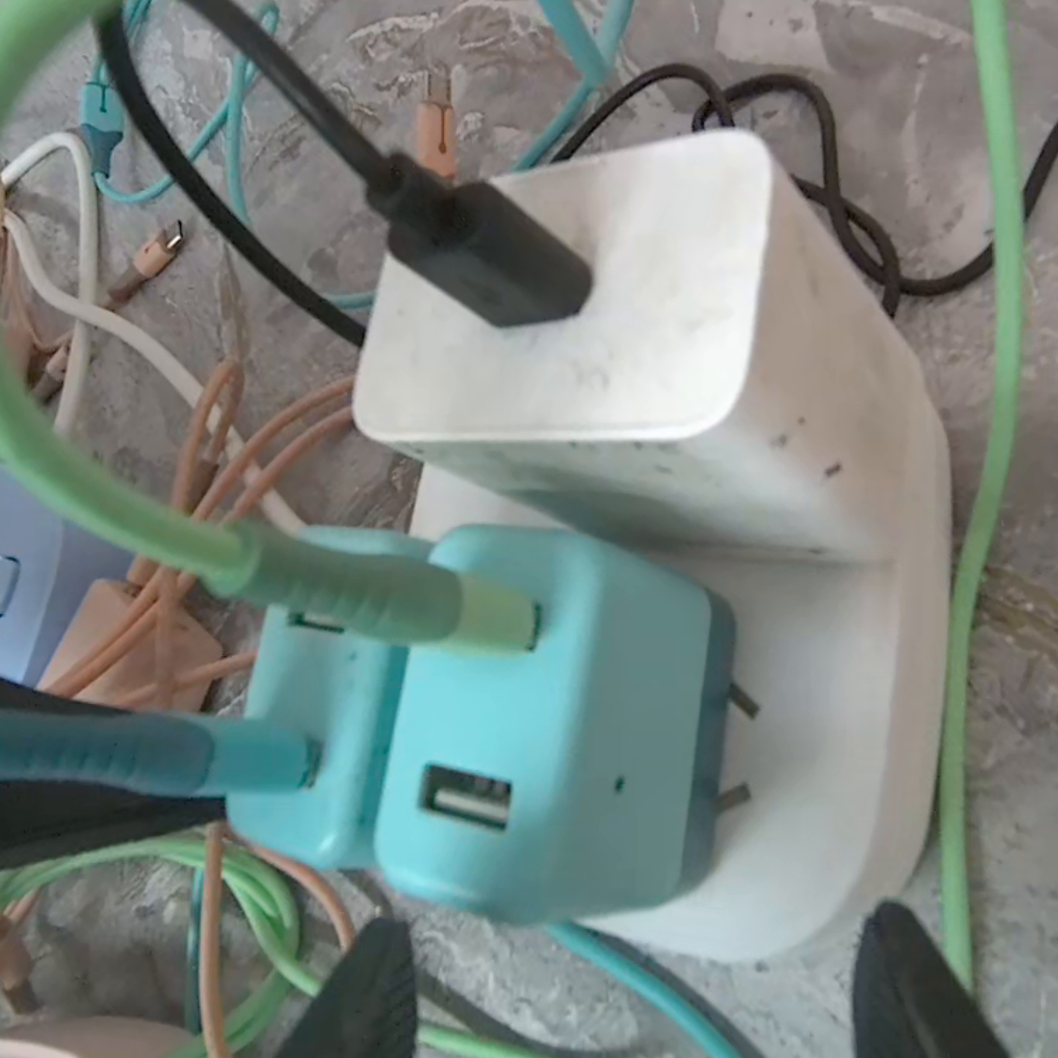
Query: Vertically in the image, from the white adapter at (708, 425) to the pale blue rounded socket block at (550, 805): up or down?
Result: Down.
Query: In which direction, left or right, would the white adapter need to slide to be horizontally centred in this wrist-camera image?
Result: Left.
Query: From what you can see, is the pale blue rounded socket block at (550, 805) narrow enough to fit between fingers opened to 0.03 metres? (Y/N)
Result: N.
